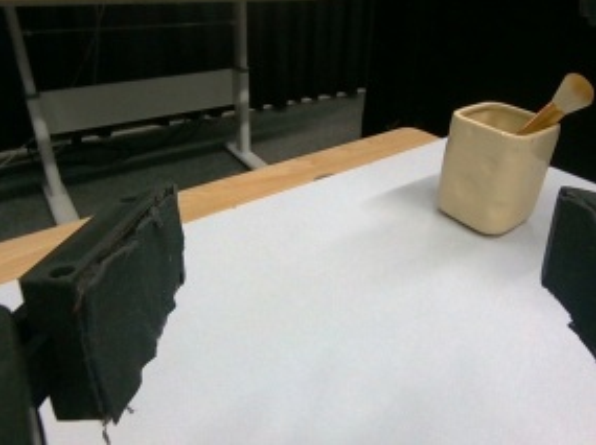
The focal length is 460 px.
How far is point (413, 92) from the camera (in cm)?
150.7
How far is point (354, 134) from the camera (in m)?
2.416
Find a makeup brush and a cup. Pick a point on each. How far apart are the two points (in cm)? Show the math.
Makeup brush: pixel (571, 97), depth ~ 41.1 cm
Cup: pixel (496, 161), depth ~ 41.6 cm
Difference in the image plane ~ 9.0 cm
Depth difference = 41.6 - 41.1 = 0.5 cm
Straight-line distance = sqrt(difference in the image plane**2 + depth difference**2) = sqrt(9.0**2 + 0.5**2) = 9.0 cm
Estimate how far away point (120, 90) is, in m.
1.674
